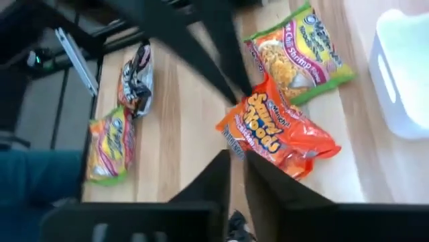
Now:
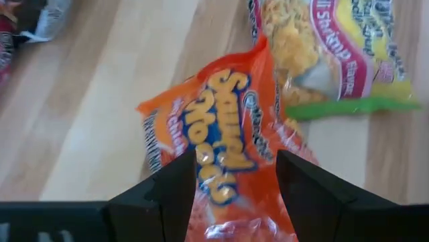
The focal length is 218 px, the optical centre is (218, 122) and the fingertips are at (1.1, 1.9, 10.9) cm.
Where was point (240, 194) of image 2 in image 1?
[281, 143]
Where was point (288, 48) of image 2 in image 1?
[280, 71]
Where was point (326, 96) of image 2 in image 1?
[308, 87]
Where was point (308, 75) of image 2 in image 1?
[294, 81]
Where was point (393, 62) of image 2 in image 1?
[333, 60]
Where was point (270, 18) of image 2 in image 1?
[266, 59]
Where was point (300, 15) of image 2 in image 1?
[280, 53]
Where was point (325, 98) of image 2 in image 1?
[308, 89]
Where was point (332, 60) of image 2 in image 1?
[303, 70]
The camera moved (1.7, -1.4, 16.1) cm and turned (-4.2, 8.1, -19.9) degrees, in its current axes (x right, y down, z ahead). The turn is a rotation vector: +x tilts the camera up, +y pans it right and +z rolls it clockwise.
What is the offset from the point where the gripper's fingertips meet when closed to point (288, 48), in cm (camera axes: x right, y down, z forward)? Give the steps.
In image 1: (280, 71)
Lens distortion: small
With the camera's turn undone = (280, 71) rotated by (4.2, -8.1, 19.9) degrees = (265, 75)
Shift in y = 75 - 48 = 27 px
Pixels from centre = 75 - 122 = -47 px
Depth = (focal length * move down - pixels from centre * move ahead) / shift = (218 * (-1.4) - (-47) * 16.1) / 27 = (-305.2 - (-756.7)) / 27 = 451.5 / 27 = 16.7 cm
Right of the camera = (x - centre x) * depth / focal length = (288 - 218) * 16.7 / 218 = 5.4 cm
Down from the camera = (y - centre y) * depth / focal length = (48 - 122) * 16.7 / 218 = -5.7 cm
From the fingertips = (right, down, depth) - fingertips = (5.4, -5.7, 16.7) - (1.1, 1.9, 10.9) = (4.3, -7.6, 5.8) cm
Between the fingers? no
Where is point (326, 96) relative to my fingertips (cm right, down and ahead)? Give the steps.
In image 1: (308, 87)
Lens distortion: small
With the camera's turn undone = (308, 87) rotated by (4.2, -8.1, 19.9) degrees = (284, 99)
Shift in x = 284 - 326 = -42 px
Pixels from centre = 284 - 218 = 66 px
Depth = (focal length * move right - pixels from centre * move ahead) / shift = (218 * 1.7 - 66 * 16.1) / (-42) = (370.6 - 1062.6) / (-42) = -692 / (-42) = 16.5 cm
Right of the camera = (x - centre x) * depth / focal length = (326 - 218) * 16.5 / 218 = 8.2 cm
Down from the camera = (y - centre y) * depth / focal length = (96 - 122) * 16.5 / 218 = -2.0 cm
From the fingertips = (right, down, depth) - fingertips = (8.2, -2.0, 16.5) - (1.1, 1.9, 10.9) = (7.1, -3.9, 5.6) cm
Between the fingers? no
